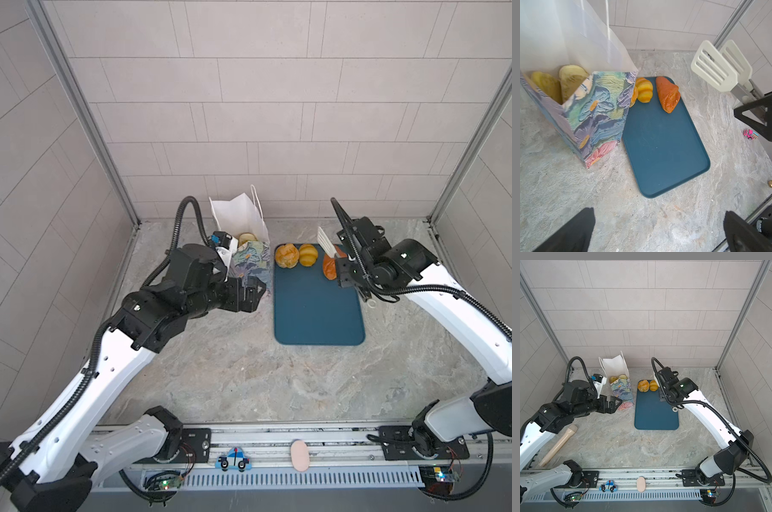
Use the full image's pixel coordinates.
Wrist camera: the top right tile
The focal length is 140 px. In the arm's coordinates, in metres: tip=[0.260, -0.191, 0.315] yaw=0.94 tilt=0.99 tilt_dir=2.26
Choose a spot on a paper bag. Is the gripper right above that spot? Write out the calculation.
Paper bag: pixel (595, 113)
Going straight down, the gripper lands at: (614, 213)
Error right in the image: about -0.063 m
Error up in the image: about 0.124 m
Image right, in the arm's axes = (cos(yaw), sin(yaw)) = (cos(0.94), sin(0.94)) = (0.590, 0.808)
Image up, in the arm's axes = (-sin(yaw), cos(yaw)) = (-0.808, 0.590)
Move = error right * image right + error up * image up = -0.063 * (0.590, 0.808) + 0.124 * (-0.808, 0.590) = (-0.137, 0.022) m
New position = tip + move = (0.260, -0.191) + (-0.137, 0.022) = (0.123, -0.169) m
Length of the move = sqrt((-0.137)^2 + 0.022^2) = 0.139 m
Lined up (within 0.02 m)? 0.139 >= 0.02, so no
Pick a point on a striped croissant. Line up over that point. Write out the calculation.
Striped croissant: pixel (644, 90)
Going straight down, the gripper lands at: (614, 213)
Error right in the image: about 0.044 m
Error up in the image: about 0.339 m
Image right, in the arm's axes = (cos(yaw), sin(yaw)) = (cos(0.94), sin(0.94)) = (0.590, 0.808)
Image up, in the arm's axes = (-sin(yaw), cos(yaw)) = (-0.808, 0.590)
Move = error right * image right + error up * image up = 0.044 * (0.590, 0.808) + 0.339 * (-0.808, 0.590) = (-0.248, 0.236) m
New position = tip + move = (0.260, -0.191) + (-0.248, 0.236) = (0.012, 0.045) m
Length of the move = sqrt((-0.248)^2 + 0.236^2) = 0.342 m
Lined up before moving (within 0.02 m)? 0.342 >= 0.02, so no
